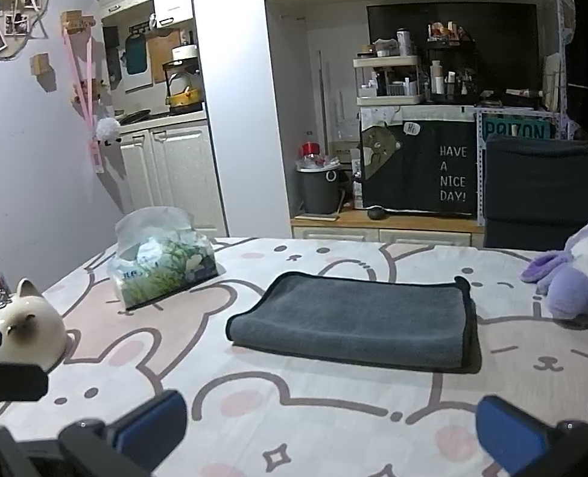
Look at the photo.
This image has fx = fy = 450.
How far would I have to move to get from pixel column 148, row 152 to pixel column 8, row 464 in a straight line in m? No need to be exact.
2.9 metres
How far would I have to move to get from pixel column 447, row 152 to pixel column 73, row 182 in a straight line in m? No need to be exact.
1.7 metres
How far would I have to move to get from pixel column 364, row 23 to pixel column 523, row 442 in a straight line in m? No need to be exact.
2.7 metres
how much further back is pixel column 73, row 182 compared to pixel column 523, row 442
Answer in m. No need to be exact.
1.1 metres
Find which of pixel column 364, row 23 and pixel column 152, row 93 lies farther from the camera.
Pixel column 152, row 93
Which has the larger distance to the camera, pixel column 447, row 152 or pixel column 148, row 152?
Pixel column 148, row 152
